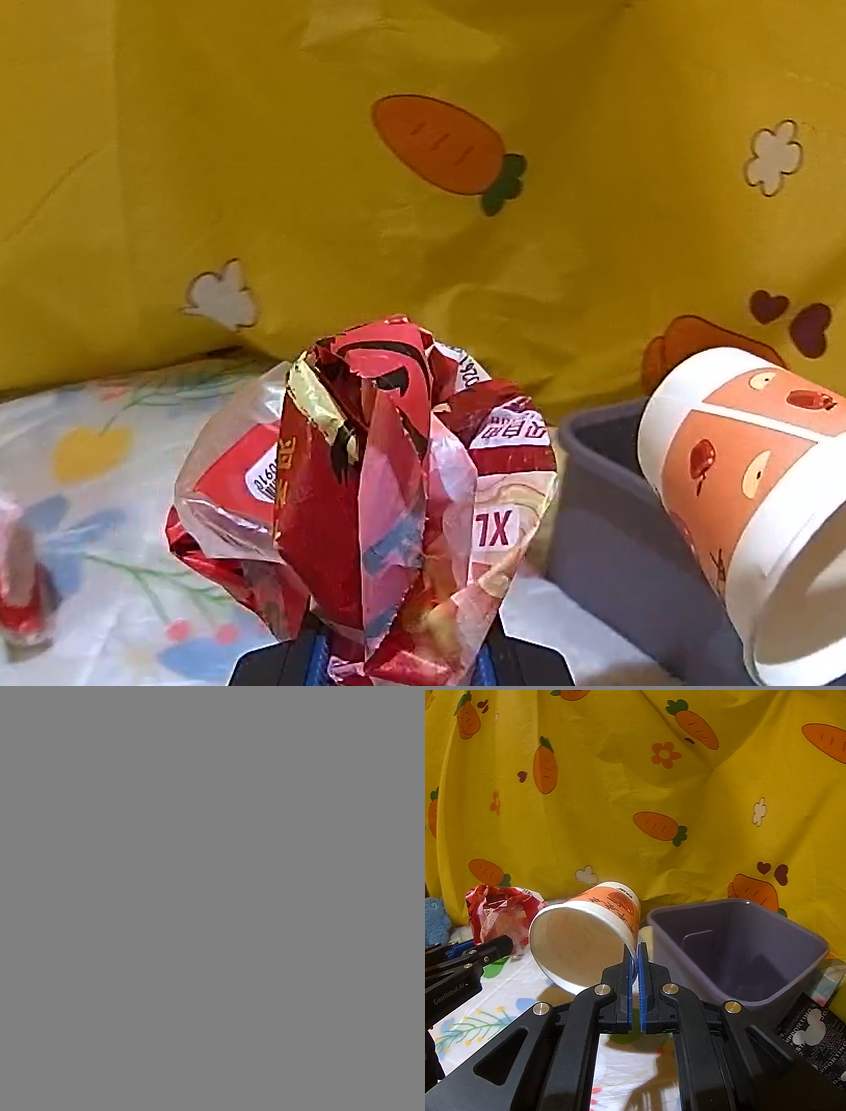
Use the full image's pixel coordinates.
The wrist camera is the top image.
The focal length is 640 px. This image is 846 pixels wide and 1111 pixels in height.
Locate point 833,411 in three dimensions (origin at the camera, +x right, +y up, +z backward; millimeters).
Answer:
(93, -12, -121)

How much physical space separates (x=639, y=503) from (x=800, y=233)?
33.1 centimetres

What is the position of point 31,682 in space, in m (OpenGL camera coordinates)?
(-0.180, -0.149, -0.217)

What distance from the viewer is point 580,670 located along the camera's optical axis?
0.26 metres

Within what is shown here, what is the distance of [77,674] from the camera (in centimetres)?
22.7

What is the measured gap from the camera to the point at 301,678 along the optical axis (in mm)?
79

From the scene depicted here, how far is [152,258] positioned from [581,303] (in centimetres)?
43.3

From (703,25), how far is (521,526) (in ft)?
1.91

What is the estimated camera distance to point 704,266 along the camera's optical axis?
534 mm

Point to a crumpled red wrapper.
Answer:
(368, 499)

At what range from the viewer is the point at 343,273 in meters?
0.55

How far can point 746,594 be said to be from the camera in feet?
0.35

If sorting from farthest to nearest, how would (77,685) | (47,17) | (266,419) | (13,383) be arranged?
(13,383)
(47,17)
(77,685)
(266,419)

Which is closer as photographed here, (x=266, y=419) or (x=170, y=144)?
(x=266, y=419)

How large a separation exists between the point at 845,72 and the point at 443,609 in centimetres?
54.3

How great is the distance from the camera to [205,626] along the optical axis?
268 millimetres

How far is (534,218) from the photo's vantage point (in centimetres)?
63.1

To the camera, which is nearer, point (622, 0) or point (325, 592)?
point (325, 592)
